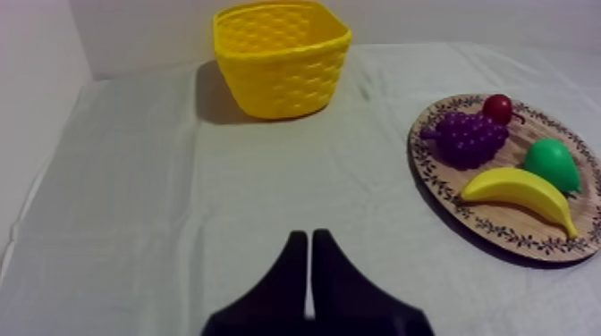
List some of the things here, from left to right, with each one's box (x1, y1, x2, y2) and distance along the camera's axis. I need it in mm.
- yellow basket: [213, 1, 351, 119]; 412 mm
- round wooden plate: [410, 95, 601, 262]; 326 mm
- purple grape bunch: [420, 112, 509, 169]; 387 mm
- yellow banana: [461, 167, 578, 239]; 338 mm
- red cherry: [482, 94, 512, 125]; 445 mm
- green toy fruit: [524, 139, 580, 192]; 342 mm

